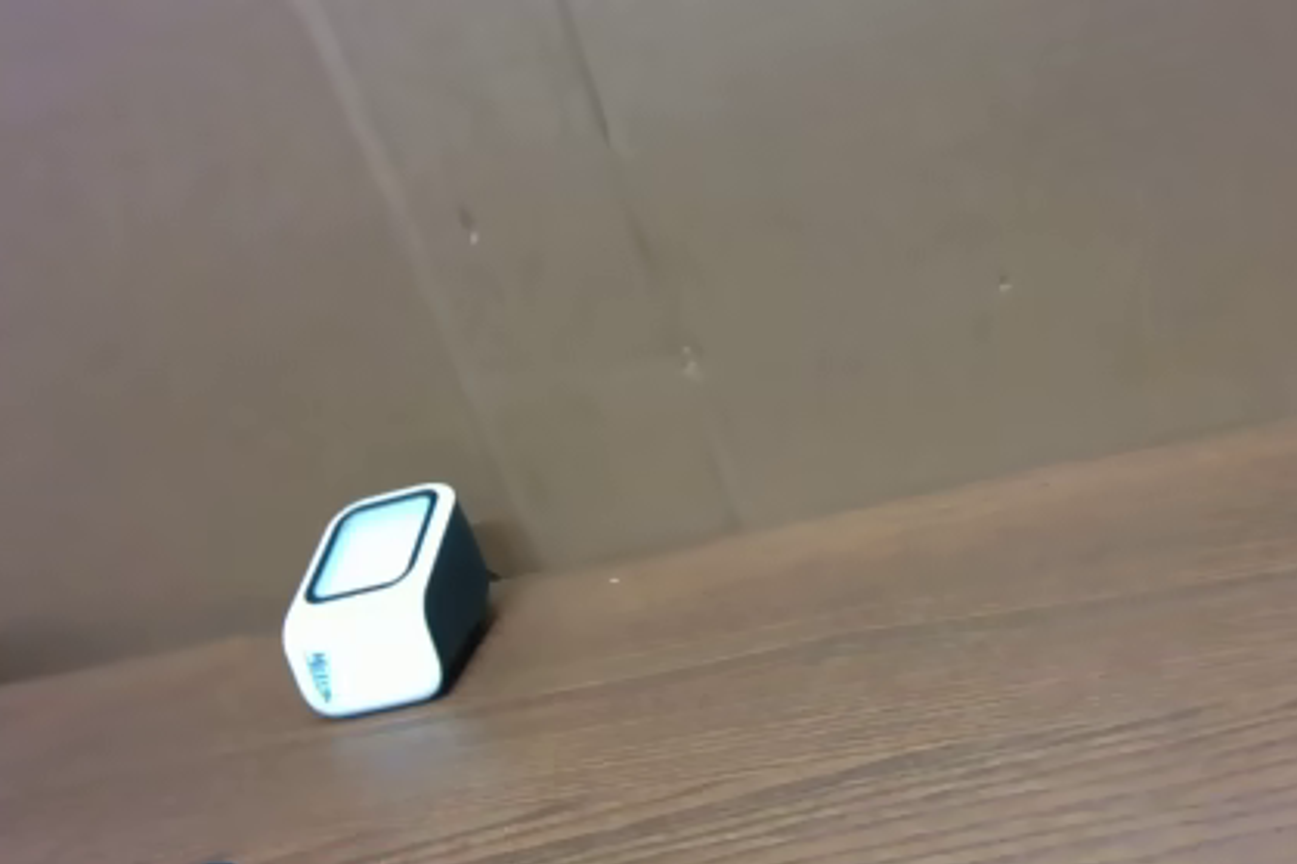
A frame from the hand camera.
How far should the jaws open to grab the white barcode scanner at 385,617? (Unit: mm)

Close to 117 mm.

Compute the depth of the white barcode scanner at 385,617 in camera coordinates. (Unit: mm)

I'd estimate 547 mm.

